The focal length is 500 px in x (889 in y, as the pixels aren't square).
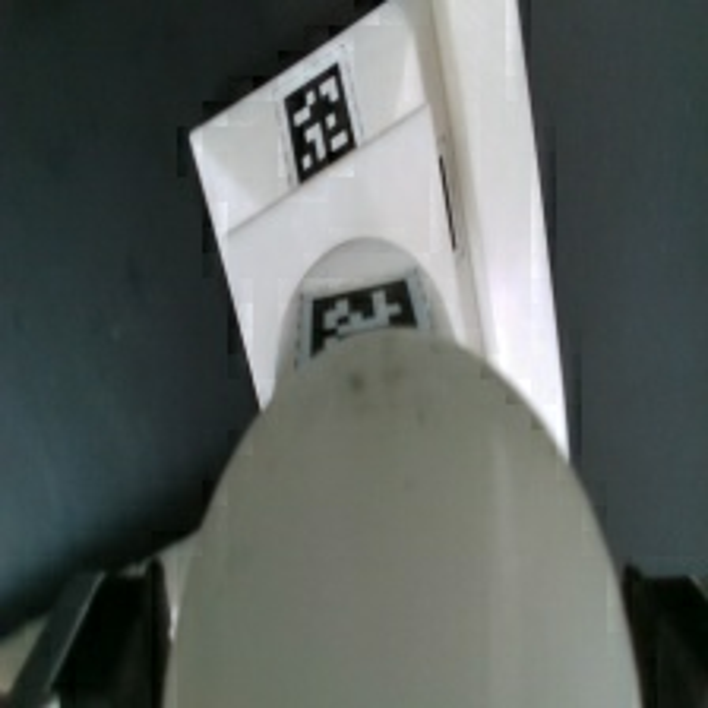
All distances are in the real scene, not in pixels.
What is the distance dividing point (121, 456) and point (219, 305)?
54 millimetres

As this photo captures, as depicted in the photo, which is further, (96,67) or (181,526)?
(181,526)

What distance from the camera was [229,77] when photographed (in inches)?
7.01

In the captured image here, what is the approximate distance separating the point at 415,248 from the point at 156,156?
4.10 inches

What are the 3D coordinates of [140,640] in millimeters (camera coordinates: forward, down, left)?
(99, 32, 43)

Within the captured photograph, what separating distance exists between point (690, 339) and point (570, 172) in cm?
7.0

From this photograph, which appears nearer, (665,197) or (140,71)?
(140,71)

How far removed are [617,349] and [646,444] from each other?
3.0 cm

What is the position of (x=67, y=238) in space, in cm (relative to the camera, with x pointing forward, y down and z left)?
(18.4, -2.3, 10.7)

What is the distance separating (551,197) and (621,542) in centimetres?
9.7

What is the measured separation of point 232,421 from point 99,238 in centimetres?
6.2

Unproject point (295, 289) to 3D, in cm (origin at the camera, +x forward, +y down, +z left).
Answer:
(12.9, -0.9, 1.6)

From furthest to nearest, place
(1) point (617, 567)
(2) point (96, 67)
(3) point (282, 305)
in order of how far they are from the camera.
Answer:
(1) point (617, 567) > (2) point (96, 67) > (3) point (282, 305)

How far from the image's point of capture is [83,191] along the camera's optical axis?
0.595ft

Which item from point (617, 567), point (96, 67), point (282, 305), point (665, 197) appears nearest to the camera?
point (282, 305)

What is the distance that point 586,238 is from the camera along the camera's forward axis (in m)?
0.198

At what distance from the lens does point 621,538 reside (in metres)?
0.225

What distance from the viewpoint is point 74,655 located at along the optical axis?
89 mm

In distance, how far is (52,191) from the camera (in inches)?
7.11

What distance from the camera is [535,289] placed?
0.169 metres

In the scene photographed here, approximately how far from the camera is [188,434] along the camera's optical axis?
0.661 feet

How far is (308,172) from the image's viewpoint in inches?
6.52
